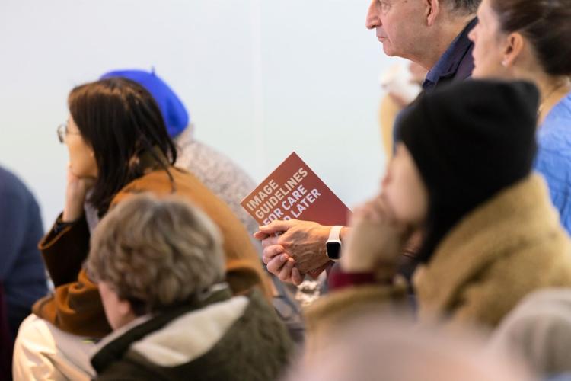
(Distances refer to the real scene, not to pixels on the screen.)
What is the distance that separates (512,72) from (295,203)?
1311 millimetres

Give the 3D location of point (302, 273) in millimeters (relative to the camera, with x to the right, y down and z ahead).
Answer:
(47, 228, 5213)

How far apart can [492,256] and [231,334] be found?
1362 millimetres

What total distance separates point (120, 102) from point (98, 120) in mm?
91

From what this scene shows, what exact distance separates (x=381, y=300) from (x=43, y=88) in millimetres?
7671

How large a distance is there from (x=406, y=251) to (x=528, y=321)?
54.0 inches

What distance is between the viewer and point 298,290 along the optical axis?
24.2ft

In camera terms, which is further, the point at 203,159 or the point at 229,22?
the point at 229,22

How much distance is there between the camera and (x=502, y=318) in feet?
8.71

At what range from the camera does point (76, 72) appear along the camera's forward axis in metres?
10.2

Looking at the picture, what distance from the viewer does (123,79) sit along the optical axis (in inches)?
250

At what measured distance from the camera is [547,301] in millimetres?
2580

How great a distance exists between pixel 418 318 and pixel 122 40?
25.0ft

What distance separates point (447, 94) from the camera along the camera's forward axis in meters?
2.71

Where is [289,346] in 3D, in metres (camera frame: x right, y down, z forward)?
(0.01, 0.33, 4.10)

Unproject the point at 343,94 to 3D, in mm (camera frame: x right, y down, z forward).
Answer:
(303, -497, 9928)

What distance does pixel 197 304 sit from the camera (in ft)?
13.0

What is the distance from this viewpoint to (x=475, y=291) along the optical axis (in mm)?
2648

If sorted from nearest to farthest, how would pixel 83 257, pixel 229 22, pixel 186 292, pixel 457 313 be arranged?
1. pixel 457 313
2. pixel 186 292
3. pixel 83 257
4. pixel 229 22

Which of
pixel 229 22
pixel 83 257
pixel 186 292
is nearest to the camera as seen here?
pixel 186 292

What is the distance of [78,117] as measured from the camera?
6211mm

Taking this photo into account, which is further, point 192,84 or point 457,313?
point 192,84

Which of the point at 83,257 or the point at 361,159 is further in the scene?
the point at 361,159
